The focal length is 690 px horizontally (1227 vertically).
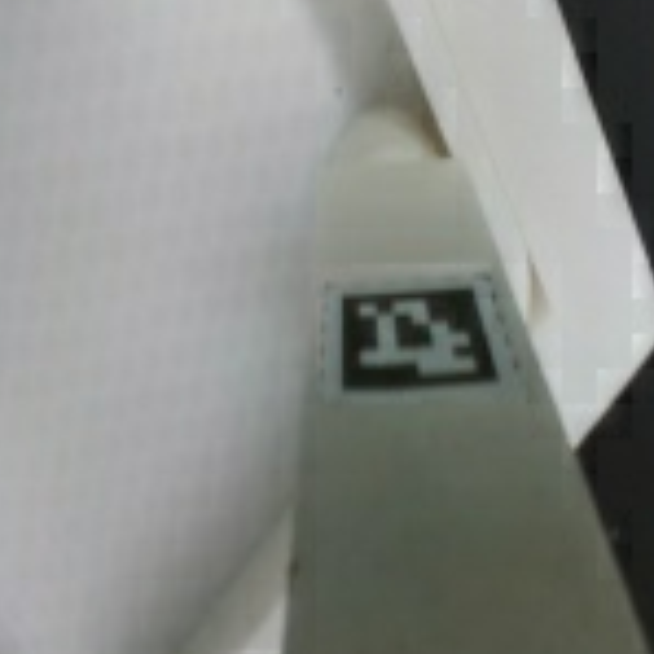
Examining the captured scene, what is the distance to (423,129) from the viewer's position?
0.157 m

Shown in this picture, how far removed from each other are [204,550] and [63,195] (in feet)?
0.206

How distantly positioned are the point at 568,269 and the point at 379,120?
0.047 m

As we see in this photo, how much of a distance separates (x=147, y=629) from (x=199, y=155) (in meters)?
0.078

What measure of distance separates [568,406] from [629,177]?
0.042 metres

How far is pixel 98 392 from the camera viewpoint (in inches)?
7.25

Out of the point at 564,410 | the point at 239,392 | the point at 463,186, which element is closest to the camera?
the point at 463,186

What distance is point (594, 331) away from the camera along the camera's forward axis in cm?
15.4

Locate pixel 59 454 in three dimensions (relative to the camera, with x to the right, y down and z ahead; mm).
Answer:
(-69, 19, 187)

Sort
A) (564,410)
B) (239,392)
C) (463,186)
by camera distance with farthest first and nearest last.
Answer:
1. (239,392)
2. (564,410)
3. (463,186)

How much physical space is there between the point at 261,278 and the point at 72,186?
0.046 metres

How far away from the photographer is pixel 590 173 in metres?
0.147

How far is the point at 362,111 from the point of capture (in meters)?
0.170

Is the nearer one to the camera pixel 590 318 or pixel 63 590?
pixel 590 318

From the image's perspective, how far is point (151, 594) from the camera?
0.642 ft

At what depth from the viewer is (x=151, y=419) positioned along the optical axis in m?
0.186

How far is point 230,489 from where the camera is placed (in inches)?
7.45

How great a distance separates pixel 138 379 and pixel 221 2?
5.8cm

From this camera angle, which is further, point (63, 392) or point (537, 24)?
point (63, 392)

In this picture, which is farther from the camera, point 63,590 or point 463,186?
point 63,590

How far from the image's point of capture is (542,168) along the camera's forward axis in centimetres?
14.7

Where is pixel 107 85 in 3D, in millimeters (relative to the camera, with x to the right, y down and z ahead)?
(-51, -32, 169)

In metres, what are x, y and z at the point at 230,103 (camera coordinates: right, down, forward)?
(-0.023, -0.030, 0.170)
